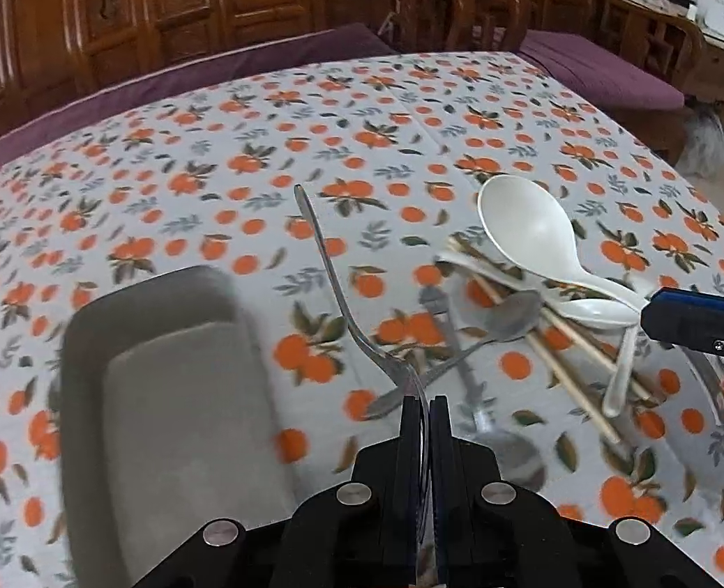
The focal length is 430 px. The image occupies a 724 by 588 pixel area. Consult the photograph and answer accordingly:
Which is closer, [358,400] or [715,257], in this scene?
[358,400]

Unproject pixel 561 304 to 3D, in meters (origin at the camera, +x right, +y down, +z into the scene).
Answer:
(0.142, 0.007, 0.285)

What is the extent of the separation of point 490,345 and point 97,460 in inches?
10.45

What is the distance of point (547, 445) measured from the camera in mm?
225

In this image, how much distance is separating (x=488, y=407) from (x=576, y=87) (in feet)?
2.934

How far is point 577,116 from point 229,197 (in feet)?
1.513

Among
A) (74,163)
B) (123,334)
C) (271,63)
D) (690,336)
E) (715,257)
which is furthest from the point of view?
(271,63)

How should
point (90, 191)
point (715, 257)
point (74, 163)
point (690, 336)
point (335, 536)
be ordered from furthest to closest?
point (74, 163), point (90, 191), point (715, 257), point (690, 336), point (335, 536)

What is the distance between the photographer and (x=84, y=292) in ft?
1.048

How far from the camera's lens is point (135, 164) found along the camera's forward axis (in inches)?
17.65

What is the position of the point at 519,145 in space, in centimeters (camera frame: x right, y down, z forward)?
(17.4, -17.1, 44.2)

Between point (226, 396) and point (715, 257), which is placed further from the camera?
point (715, 257)

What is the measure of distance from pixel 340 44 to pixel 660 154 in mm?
987

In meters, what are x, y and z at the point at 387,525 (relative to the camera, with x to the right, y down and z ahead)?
(0.004, 0.044, 0.073)

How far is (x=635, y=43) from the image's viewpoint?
3.361 ft

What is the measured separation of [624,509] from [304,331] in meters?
0.233

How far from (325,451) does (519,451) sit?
4.39 inches

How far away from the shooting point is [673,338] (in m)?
0.146

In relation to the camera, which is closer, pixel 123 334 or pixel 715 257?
pixel 123 334

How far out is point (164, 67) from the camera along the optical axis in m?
1.034

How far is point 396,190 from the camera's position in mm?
383

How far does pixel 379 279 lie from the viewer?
0.314 meters

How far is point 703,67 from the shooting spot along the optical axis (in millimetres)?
976
